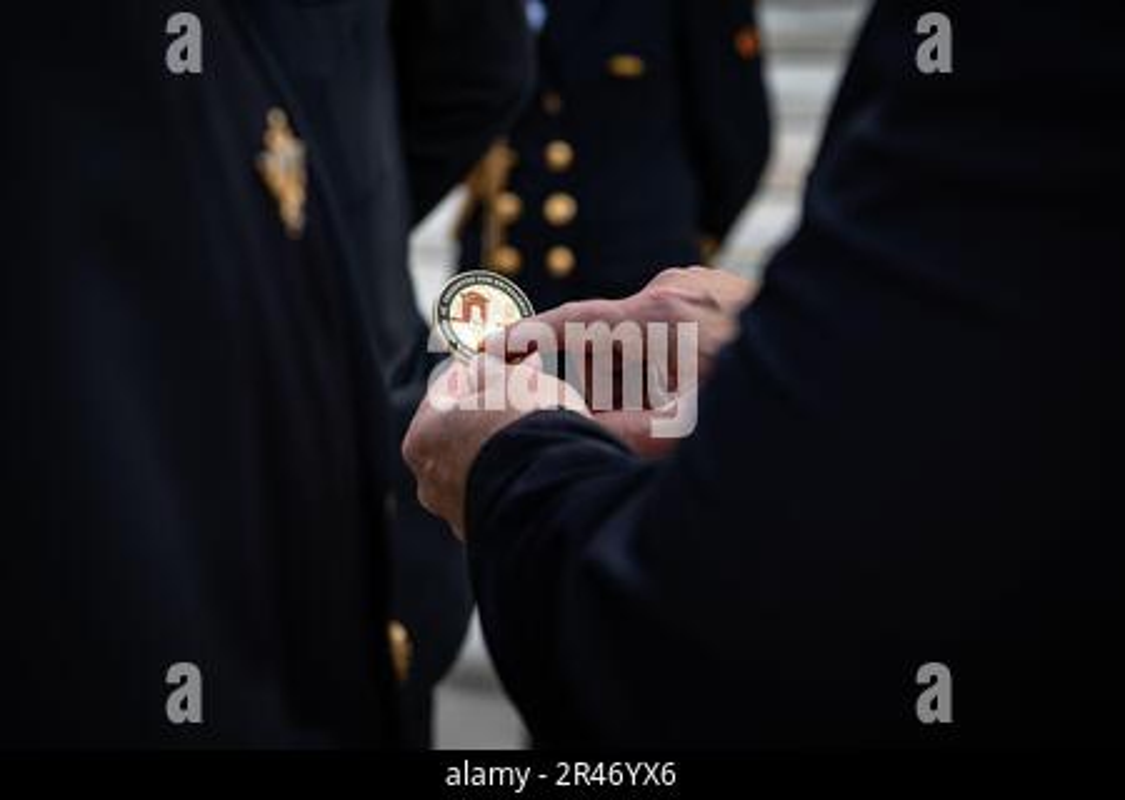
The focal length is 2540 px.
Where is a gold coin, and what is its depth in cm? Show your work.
Pixel: (478, 311)
Edges: (438, 331), (518, 288)
Size in pixels = √((518 − 438)² + (331 − 288)²) = 91 px
True size ≈ 4.1 cm
Distance = focal length × true size ÷ size in pixels = 2540 × 4.1 ÷ 91 = 114.4 cm
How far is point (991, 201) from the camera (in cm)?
93.6
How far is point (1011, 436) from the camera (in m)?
0.943
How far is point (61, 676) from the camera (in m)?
1.238
